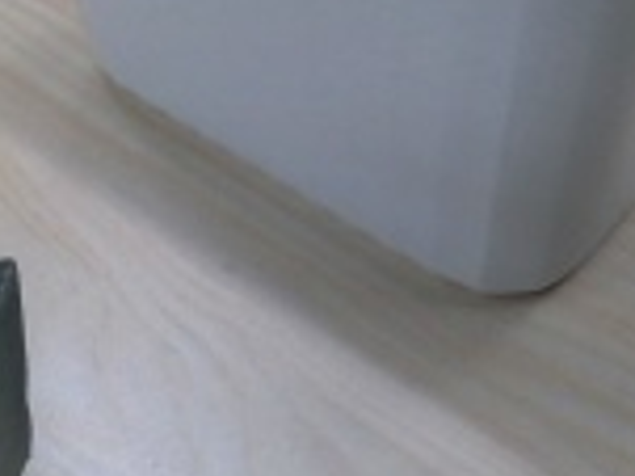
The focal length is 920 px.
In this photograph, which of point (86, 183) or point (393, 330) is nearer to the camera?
point (393, 330)

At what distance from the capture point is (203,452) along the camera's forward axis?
178mm

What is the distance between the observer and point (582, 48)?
0.141 m

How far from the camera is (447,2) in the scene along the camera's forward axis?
0.466 ft

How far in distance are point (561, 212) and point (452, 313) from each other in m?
0.035

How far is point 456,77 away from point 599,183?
0.134 feet

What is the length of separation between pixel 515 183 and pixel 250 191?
76 mm

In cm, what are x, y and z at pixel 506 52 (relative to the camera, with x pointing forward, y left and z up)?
(14.3, -2.9, 2.8)

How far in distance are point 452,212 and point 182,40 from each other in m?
0.072

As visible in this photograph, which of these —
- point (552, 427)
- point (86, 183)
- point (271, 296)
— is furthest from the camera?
point (86, 183)

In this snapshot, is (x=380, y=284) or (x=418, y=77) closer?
(x=418, y=77)

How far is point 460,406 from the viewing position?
182 millimetres

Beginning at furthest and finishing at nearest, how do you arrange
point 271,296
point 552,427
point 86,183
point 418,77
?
point 86,183 > point 271,296 > point 552,427 > point 418,77

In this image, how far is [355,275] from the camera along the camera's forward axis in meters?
0.204

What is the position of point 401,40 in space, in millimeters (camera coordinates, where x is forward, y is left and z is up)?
(154, -14, 33)

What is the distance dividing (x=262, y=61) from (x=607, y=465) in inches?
4.08

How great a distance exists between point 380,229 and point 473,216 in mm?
28

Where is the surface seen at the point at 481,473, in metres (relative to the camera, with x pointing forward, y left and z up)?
(0.173, -0.031, -0.044)

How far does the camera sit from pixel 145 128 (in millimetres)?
237

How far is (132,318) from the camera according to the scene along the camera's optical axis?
0.199m

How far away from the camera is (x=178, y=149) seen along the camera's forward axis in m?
0.231

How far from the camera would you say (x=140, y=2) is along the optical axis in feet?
0.675

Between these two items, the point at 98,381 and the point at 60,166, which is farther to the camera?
the point at 60,166
